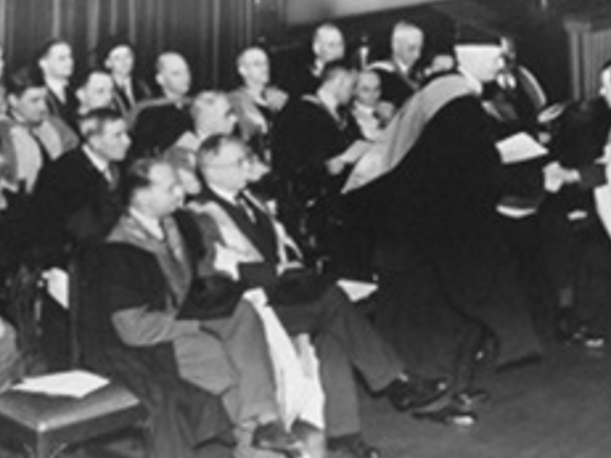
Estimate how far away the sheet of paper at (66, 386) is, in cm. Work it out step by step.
Opposite edges: (13, 384), (109, 384)
Real size ~ 29.2 cm
Size in the image = 109 - 13 = 96 px
Focal length ~ 1960 px
Distance from the camera = focal length * real size / size in the image = 1960 * 29.2 / 96 = 596.2 cm
